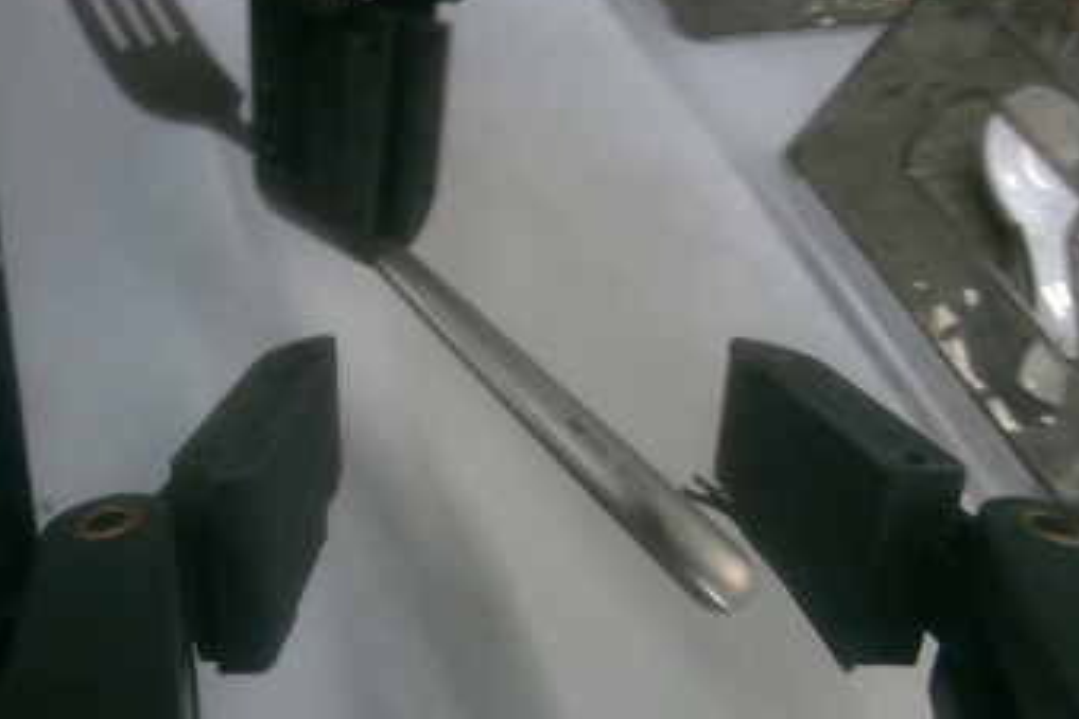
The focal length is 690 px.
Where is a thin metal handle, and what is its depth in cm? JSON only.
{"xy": [654, 510], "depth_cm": 10.7}
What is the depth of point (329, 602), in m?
0.145
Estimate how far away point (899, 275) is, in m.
0.224
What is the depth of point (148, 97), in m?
0.138
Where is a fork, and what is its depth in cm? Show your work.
Pixel: (170, 74)
Opposite edges: (113, 78), (189, 26)
Span in the image = sqrt((189 - 113)**2 + (78 - 26)**2) = 92 px
Physical span ~ 2.0 cm
Distance = focal length * physical span / span in the image = 690 * 2.0 / 92 = 15.0 cm
